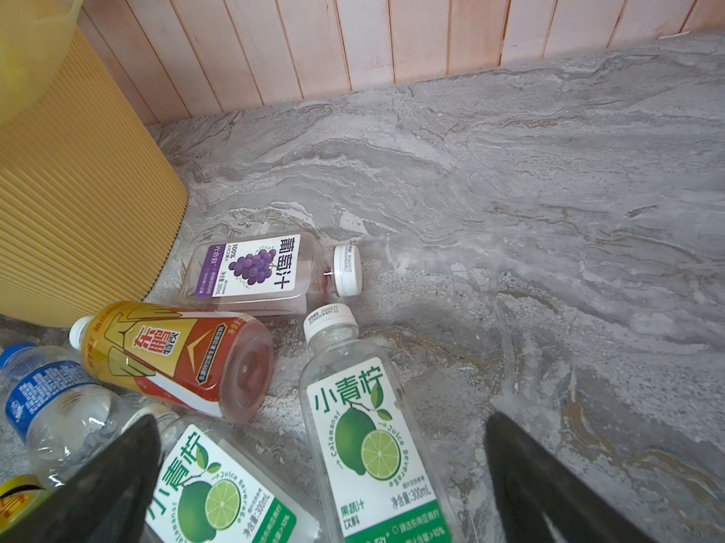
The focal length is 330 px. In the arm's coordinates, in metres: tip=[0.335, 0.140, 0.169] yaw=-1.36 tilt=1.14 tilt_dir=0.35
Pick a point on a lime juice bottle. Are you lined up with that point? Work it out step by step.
Lime juice bottle: pixel (362, 440)
Spot straight below the gripper: (374, 469)
Offset right in the picture ≈ -0.006 m
Offset up in the picture ≈ 0.014 m
Picture right, in the arm's axes = (cos(yaw), sin(yaw)) = (cos(-1.36), sin(-1.36)) = (0.209, -0.978)
Picture up, in the arm's axes = (-sin(yaw), cos(yaw)) = (0.978, 0.209)
Move = offset right · picture right + offset up · picture up = -0.006 · (0.209, -0.978) + 0.014 · (0.978, 0.209) = (0.012, 0.009) m
New position = tip + move = (0.335, 0.140) + (0.012, 0.009) = (0.347, 0.149) m
Length of the move = √(0.012² + 0.009²) = 0.015 m
Lined up (within 0.02 m)? 0.015 < 0.02, so yes
